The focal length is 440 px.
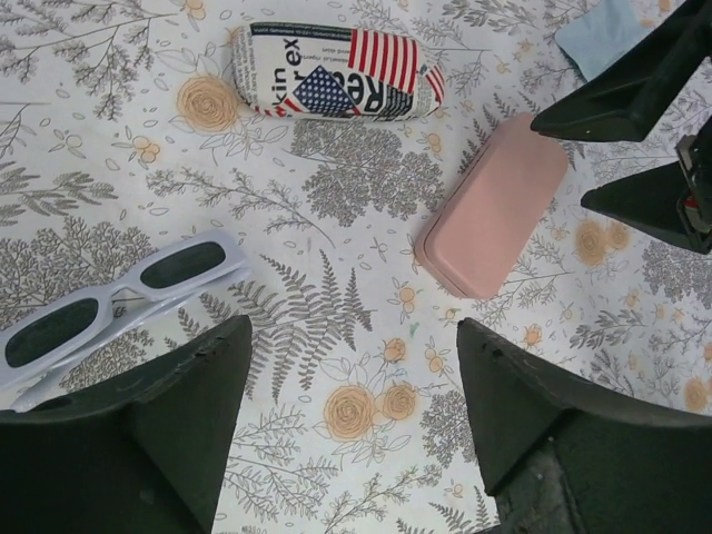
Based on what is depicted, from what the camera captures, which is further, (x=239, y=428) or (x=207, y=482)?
(x=239, y=428)

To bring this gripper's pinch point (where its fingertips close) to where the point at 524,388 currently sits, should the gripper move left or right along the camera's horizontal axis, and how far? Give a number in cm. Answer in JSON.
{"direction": "right", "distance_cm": 3.7}

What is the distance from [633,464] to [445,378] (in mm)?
303

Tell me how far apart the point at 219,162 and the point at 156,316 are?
10.9 centimetres

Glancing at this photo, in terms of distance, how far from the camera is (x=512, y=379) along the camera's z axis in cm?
9.7

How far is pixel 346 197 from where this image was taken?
328 millimetres

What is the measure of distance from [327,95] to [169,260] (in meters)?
0.148

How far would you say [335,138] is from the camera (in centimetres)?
32.7

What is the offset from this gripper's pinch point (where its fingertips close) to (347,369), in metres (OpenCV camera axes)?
(-0.005, 0.053, 0.169)

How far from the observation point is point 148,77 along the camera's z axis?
28.0cm

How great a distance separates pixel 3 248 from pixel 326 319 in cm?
19.8

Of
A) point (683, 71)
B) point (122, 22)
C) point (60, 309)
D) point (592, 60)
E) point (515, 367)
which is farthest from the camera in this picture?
point (592, 60)

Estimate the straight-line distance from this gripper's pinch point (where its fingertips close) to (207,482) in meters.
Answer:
0.064

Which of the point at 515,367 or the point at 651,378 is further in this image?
the point at 651,378

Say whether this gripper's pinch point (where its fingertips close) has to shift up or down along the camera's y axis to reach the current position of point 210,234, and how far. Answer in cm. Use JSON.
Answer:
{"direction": "up", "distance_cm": 4.3}

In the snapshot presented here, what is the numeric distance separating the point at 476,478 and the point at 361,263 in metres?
0.202

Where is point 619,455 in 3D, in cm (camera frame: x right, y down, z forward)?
(3.5, 2.5, 5.8)

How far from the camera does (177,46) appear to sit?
0.289 metres

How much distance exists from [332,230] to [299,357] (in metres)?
0.094

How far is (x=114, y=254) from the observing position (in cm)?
26.5

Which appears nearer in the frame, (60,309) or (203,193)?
(60,309)

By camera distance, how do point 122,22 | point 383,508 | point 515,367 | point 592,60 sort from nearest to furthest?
1. point 515,367
2. point 122,22
3. point 383,508
4. point 592,60

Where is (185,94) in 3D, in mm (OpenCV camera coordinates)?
(-115, -119, 288)

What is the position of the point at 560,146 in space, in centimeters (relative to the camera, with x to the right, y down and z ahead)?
(17.8, -11.0, 37.9)

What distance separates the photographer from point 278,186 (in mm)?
308

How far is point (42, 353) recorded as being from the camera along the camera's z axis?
0.728 feet

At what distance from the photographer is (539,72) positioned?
415mm
